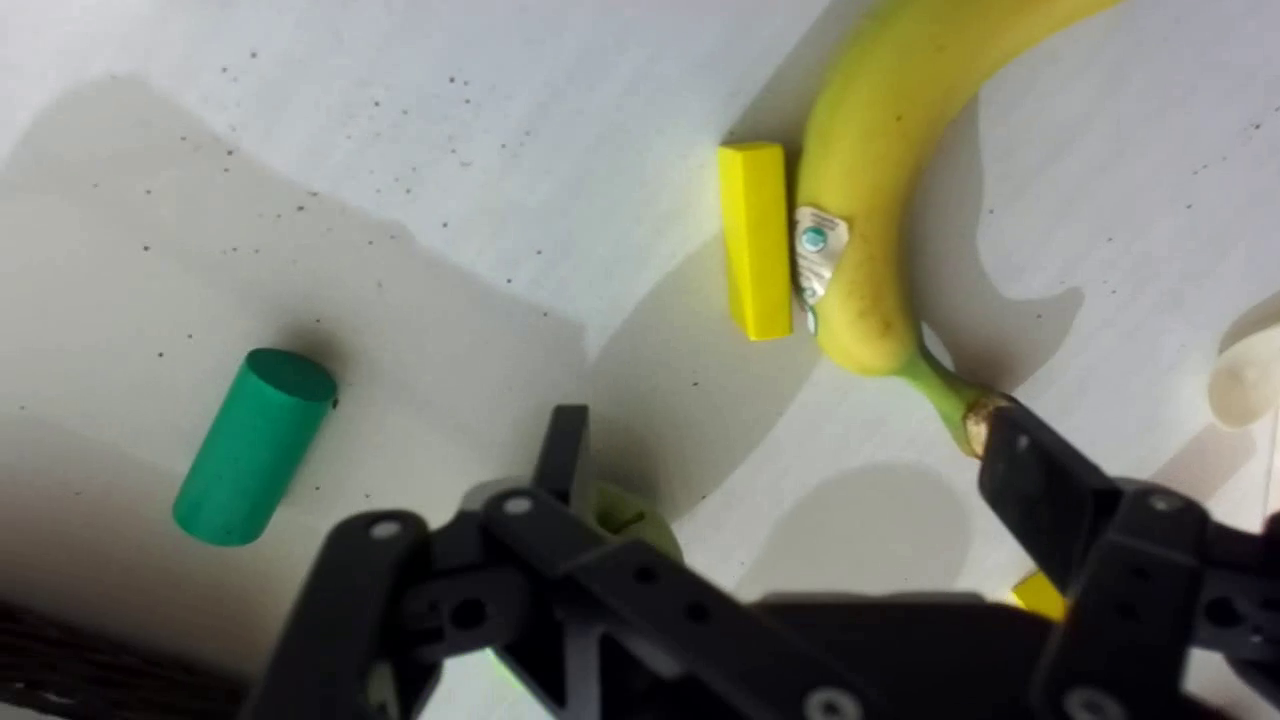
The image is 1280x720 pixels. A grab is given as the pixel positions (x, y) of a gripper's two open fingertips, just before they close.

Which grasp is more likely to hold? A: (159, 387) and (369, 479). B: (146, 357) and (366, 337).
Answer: A

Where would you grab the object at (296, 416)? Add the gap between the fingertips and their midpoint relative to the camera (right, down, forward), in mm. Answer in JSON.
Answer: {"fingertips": [[191, 403], [339, 468]], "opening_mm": 51, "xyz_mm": [-128, 25, 248]}

